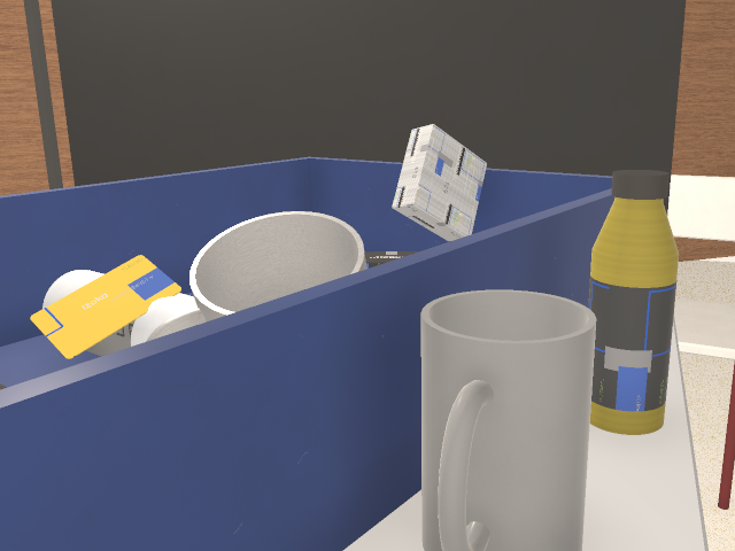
From where this photo was taken, how far away is the card located at (103,305) (m)? Round it. Leave out the unit.
Answer: 0.49
Between the bottle located at (633,305) and the box located at (440,184), how far is it (m)? Round it. Leave out the unit.
Answer: 0.27
Which one's nearer, the mug located at (512,424) or the bottle located at (633,305)?
Answer: mug
So how far away from us is the box located at (440,184) in this picture (m)? Round it. Leave out the unit.
Answer: 0.64
